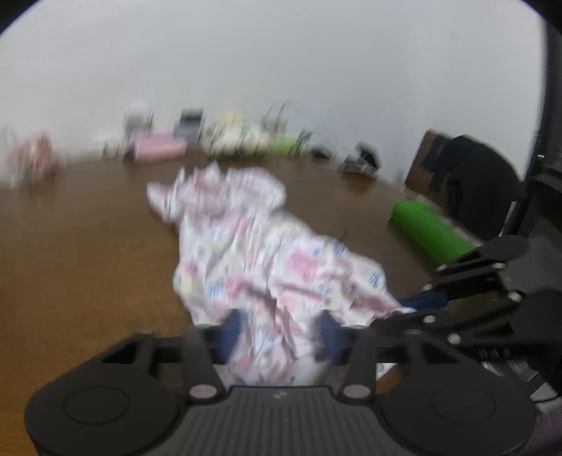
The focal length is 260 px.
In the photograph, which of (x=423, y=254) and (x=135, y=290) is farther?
(x=423, y=254)

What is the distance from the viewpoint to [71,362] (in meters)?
0.130

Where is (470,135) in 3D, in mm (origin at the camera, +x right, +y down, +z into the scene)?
(883, -561, 887)

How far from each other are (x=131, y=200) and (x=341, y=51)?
865 millimetres

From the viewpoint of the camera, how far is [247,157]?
585mm

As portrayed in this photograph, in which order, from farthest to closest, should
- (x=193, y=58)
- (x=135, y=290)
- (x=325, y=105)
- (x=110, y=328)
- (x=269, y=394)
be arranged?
(x=325, y=105)
(x=193, y=58)
(x=135, y=290)
(x=110, y=328)
(x=269, y=394)

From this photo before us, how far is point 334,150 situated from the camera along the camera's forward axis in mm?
939

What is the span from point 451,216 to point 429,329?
2.599 ft

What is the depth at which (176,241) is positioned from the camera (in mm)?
270

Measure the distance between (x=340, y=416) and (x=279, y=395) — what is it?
0.017 meters

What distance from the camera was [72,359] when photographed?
0.434 feet

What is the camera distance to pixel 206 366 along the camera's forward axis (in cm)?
7.4

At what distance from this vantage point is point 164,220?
30.2 centimetres

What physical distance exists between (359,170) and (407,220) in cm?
30.1

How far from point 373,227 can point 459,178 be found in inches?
25.01

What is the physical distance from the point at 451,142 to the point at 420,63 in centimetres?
47.6

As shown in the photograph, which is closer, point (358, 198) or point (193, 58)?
point (358, 198)

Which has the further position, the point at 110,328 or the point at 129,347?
the point at 110,328

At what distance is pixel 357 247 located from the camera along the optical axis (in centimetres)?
31.0

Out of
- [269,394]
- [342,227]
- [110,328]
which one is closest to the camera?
[269,394]

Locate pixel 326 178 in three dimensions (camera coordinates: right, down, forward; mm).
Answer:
(94, -161, 530)

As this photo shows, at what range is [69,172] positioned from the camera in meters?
0.434

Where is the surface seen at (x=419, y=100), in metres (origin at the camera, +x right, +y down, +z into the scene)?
(0.664, -0.746, 0.965)
